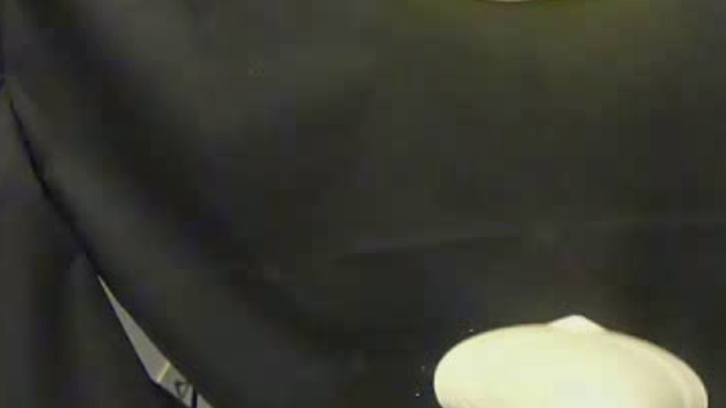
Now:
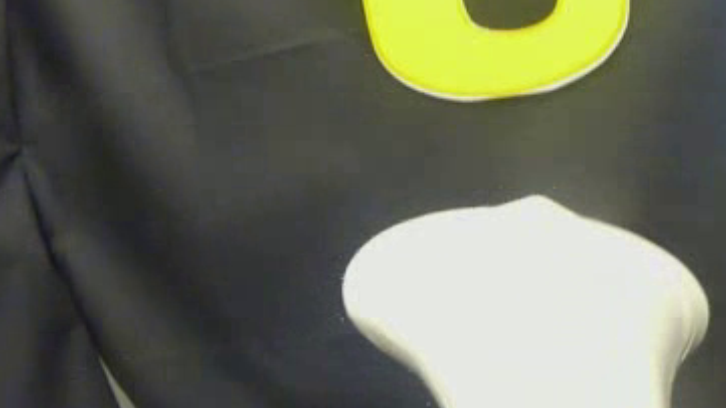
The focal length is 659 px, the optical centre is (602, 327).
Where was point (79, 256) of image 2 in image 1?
[76, 188]
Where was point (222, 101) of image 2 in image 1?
[225, 10]
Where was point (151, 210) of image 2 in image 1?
[152, 132]
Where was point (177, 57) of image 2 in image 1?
out of view
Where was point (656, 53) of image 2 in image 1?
out of view
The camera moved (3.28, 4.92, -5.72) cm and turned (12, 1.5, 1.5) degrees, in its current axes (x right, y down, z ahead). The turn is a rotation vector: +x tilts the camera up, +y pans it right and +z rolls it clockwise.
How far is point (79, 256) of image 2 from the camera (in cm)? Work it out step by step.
Same point in image 1: (76, 188)
Lens distortion: too large to triangulate
Estimated depth ≈ 57.4 cm
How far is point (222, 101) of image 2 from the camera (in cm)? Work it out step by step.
Same point in image 1: (225, 10)
Lens distortion: too large to triangulate
Estimated depth ≈ 55.2 cm
